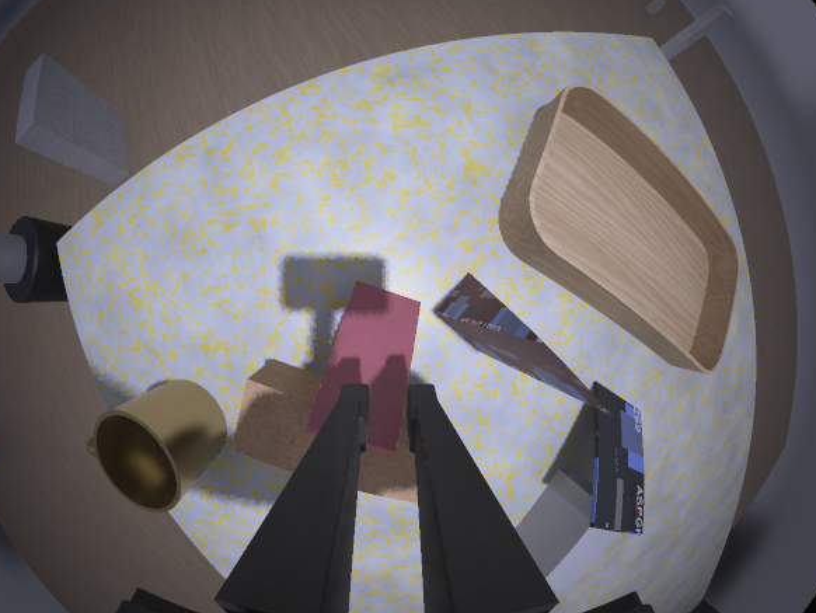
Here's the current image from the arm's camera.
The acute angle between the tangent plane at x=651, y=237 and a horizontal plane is 0 deg.
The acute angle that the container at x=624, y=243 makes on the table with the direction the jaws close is 26 deg.
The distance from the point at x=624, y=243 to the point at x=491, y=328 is 214 millimeters.
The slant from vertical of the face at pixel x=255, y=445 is 90 deg.
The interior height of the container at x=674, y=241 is 45 millimeters.
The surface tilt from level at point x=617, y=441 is 40 deg.
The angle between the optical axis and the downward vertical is 9 deg.
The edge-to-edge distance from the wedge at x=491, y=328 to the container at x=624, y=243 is 34 millimeters.
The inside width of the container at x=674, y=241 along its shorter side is 148 millimeters.
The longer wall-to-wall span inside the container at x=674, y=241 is 284 millimeters.
